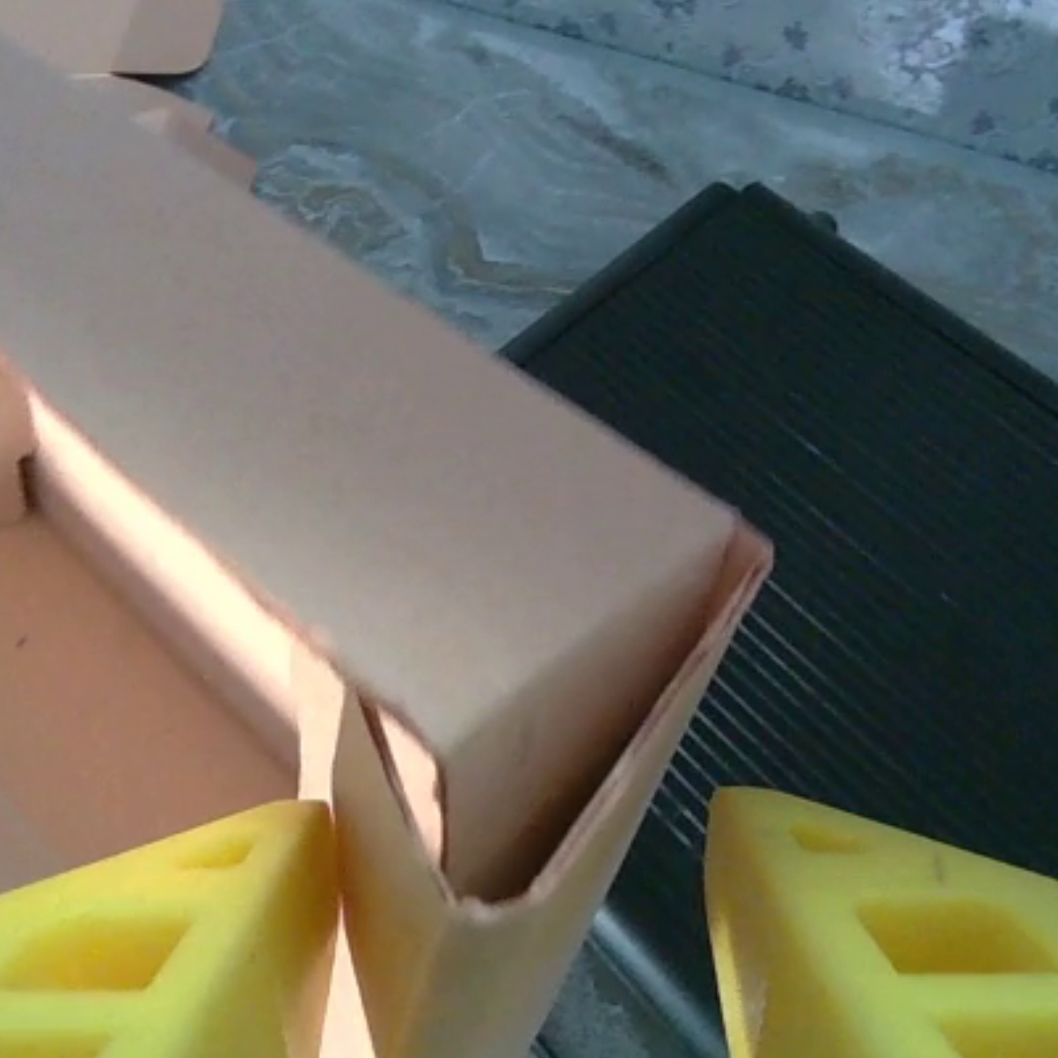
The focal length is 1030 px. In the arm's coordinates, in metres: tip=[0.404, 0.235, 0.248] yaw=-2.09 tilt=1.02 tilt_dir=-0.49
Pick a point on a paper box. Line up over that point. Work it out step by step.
Paper box: pixel (225, 539)
Where the gripper would land: (524, 845)
Error right in the image ≈ -0.020 m
Error up in the image ≈ 0.014 m
Image right, in the arm's axes = (cos(yaw), sin(yaw)) = (cos(-2.09), sin(-2.09)) = (-0.496, -0.868)
Image up, in the arm's axes = (-sin(yaw), cos(yaw)) = (0.868, -0.496)
Move = error right × image right + error up × image up = -0.020 × (-0.496, -0.868) + 0.014 × (0.868, -0.496) = (0.022, 0.010) m
Goal = tip + move = (0.404, 0.235) + (0.022, 0.010) = (0.426, 0.245) m
Length of the move = √(0.022² + 0.010²) = 0.024 m
Lined up to begin with (within 0.02 m)? 0.024 ≥ 0.02, so no
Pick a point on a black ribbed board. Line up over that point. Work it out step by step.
Black ribbed board: pixel (1022, 650)
Where the gripper would land: (524, 845)
Error right in the image ≈ 0.118 m
Error up in the image ≈ 0.077 m
Image right, in the arm's axes = (cos(yaw), sin(yaw)) = (cos(-2.09), sin(-2.09)) = (-0.496, -0.868)
Image up, in the arm's axes = (-sin(yaw), cos(yaw)) = (0.868, -0.496)
Move = error right × image right + error up × image up = 0.118 × (-0.496, -0.868) + 0.077 × (0.868, -0.496) = (0.008, -0.141) m
Goal = tip + move = (0.404, 0.235) + (0.008, -0.141) = (0.412, 0.094) m
Length of the move = √(0.008² + (-0.141)²) = 0.141 m
Lined up to begin with (within 0.02 m)? 0.141 ≥ 0.02, so no
